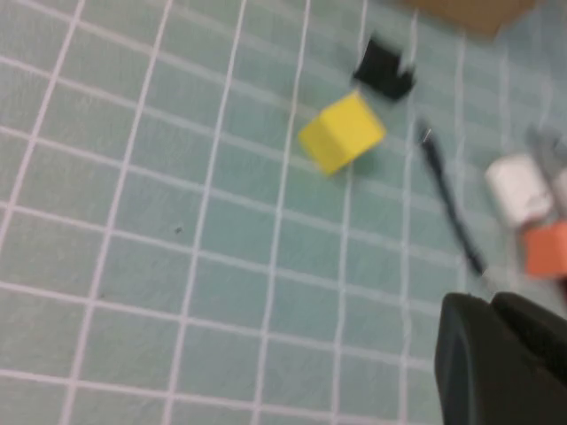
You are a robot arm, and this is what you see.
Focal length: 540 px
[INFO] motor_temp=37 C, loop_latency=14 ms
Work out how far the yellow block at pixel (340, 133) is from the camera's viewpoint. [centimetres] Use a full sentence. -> The yellow block at pixel (340, 133) sits 34.7 cm from the camera.
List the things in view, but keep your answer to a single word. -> Objects
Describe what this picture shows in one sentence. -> A blurry view of a pale green surface with a grid of light lines, holding a yellow block, a small black object, a thin dark stick-like item and a few white and orange objects, with a dark gripper at the lower right.
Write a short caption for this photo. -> Small objects on a gridded green surface
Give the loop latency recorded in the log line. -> 14 ms
